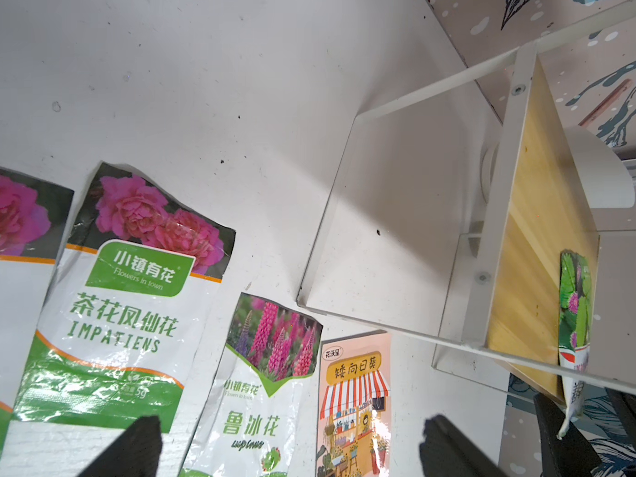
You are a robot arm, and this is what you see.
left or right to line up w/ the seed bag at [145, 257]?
Left
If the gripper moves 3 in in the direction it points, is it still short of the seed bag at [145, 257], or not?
Yep
